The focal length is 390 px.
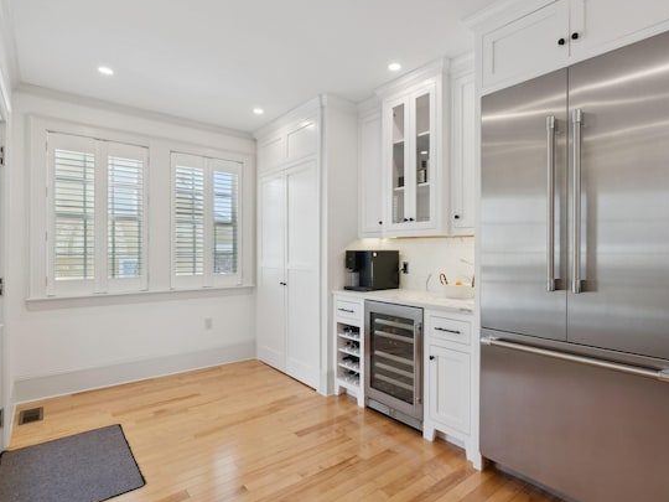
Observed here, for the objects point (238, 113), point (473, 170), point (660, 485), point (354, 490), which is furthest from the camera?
point (238, 113)

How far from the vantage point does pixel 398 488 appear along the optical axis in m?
2.17

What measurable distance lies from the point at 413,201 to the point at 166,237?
2.71 meters

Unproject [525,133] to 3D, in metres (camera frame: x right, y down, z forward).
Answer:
(1.07, -0.65, 2.11)

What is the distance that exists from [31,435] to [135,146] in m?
2.69

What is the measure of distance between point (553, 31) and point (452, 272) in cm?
185

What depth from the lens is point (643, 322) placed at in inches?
64.7

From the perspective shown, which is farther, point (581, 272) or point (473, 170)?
point (473, 170)

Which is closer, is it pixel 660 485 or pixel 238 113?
pixel 660 485

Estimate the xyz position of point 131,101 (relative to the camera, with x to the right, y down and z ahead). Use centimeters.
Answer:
(-196, -146, 392)

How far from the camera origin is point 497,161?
7.39 ft

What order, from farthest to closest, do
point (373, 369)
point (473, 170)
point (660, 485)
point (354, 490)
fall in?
point (373, 369) → point (473, 170) → point (354, 490) → point (660, 485)

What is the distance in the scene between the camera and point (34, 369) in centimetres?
363

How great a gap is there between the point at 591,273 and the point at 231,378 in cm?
351

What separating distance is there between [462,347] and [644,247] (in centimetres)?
120

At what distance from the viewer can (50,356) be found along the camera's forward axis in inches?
146

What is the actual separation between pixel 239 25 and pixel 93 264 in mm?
2693

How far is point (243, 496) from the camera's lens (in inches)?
85.1

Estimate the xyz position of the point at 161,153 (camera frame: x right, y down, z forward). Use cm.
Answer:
(-183, -104, 428)

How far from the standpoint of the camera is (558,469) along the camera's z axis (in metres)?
1.95

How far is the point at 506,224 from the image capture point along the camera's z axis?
2191 millimetres

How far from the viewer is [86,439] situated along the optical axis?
9.43ft

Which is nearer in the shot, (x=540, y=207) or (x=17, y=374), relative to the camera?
(x=540, y=207)
